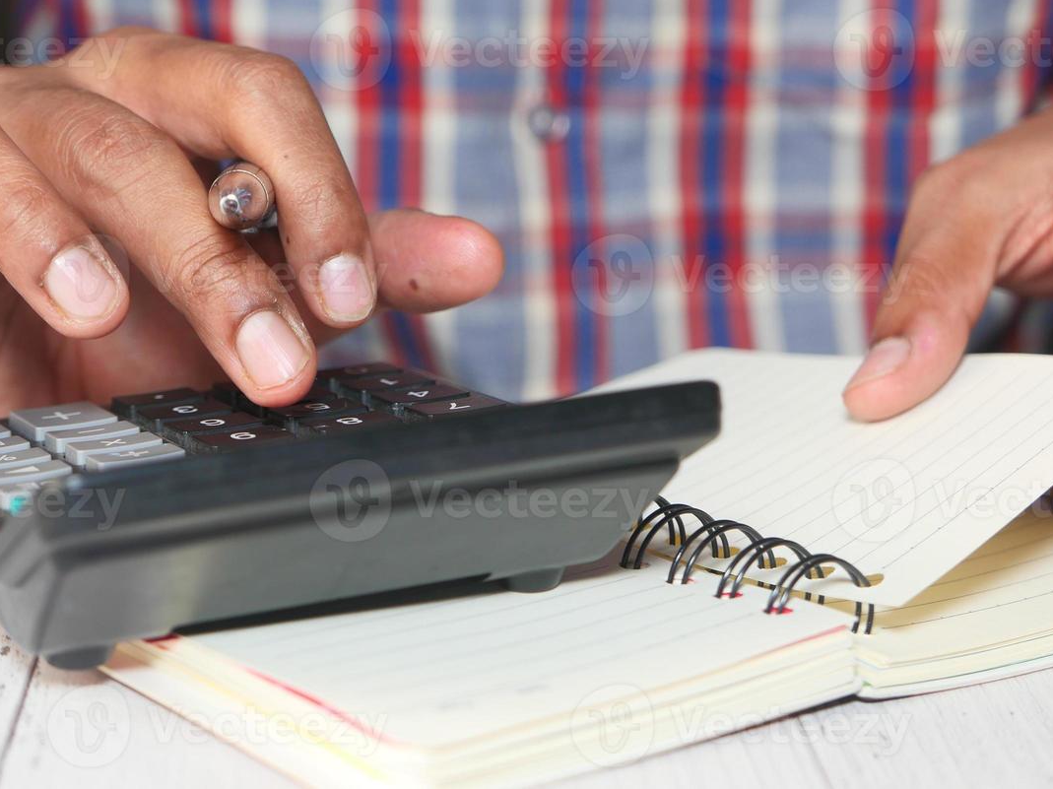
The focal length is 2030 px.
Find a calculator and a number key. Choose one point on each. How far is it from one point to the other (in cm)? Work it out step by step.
Calculator: pixel (274, 496), depth ~ 38.3 cm
Number key: pixel (417, 394), depth ~ 48.2 cm
Difference in the image plane ~ 3.1 cm
Depth difference = 48.2 - 38.3 = 9.9 cm
Total distance = sqrt(difference in the image plane**2 + depth difference**2) = sqrt(3.1**2 + 9.9**2) = 10.4 cm
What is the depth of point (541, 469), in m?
0.404
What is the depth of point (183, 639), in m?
0.402
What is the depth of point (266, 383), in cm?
46.1
